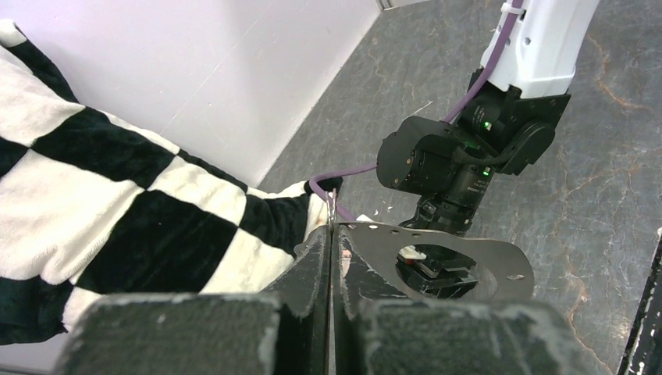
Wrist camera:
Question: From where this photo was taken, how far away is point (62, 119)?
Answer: 46.2 cm

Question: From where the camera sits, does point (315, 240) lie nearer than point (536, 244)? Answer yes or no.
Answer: yes

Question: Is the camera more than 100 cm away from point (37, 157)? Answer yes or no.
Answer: no

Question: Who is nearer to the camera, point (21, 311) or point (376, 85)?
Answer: point (21, 311)

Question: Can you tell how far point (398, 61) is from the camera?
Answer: 79.3 cm

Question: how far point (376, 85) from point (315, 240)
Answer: 72.0 cm

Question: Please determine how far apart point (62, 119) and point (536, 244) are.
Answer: 65.1 cm

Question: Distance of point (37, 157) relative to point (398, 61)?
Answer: 69.2 cm

